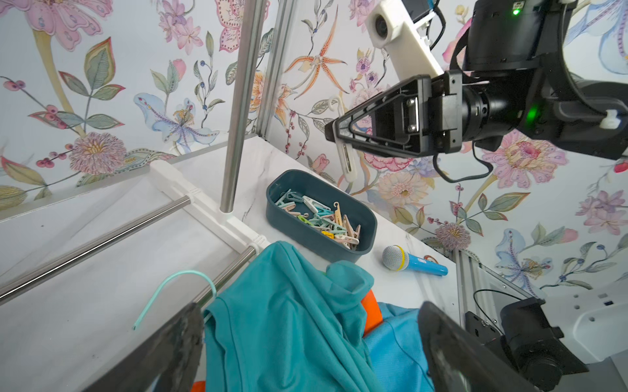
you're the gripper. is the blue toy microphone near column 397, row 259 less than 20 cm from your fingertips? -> no
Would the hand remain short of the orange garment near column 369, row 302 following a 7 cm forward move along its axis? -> yes
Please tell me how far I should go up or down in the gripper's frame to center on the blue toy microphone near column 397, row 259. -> down 24.6 cm
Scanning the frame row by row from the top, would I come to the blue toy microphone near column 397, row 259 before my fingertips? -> yes
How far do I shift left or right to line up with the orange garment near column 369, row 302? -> right 7.6 cm
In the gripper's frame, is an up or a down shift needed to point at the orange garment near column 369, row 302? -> down
